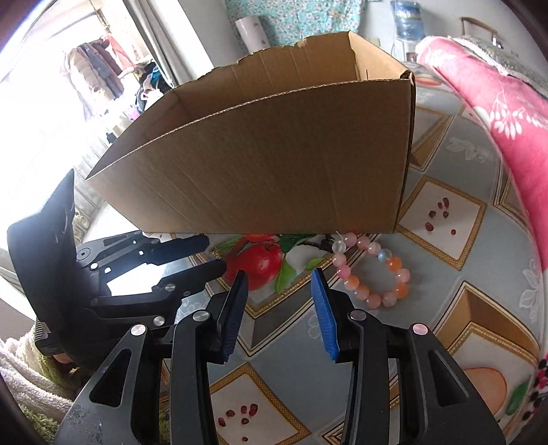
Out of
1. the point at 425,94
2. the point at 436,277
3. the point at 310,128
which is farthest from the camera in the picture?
the point at 425,94

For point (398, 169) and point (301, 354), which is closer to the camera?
point (398, 169)

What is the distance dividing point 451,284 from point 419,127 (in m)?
0.183

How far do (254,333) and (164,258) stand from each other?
9.7 centimetres

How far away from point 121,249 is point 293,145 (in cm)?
16.9

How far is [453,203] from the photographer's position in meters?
0.126

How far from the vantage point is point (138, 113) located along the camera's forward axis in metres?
1.257

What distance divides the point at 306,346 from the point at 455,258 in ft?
0.385

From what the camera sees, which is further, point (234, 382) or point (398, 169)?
point (234, 382)

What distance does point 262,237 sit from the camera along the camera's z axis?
6.92 inches

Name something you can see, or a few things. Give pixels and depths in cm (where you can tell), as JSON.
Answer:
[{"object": "fruit-print tablecloth", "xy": [456, 144]}, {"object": "cardboard box", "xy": [274, 164], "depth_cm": 10.3}]

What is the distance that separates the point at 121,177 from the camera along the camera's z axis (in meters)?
0.133

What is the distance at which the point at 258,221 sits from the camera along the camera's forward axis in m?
0.159

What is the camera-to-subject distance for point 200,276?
0.141 meters

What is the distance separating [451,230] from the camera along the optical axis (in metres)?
0.117

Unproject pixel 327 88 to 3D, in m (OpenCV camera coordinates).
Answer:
(0.017, -0.049, 0.062)

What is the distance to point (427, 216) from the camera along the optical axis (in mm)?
133

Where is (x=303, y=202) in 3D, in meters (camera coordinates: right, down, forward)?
(0.014, -0.014, 0.127)
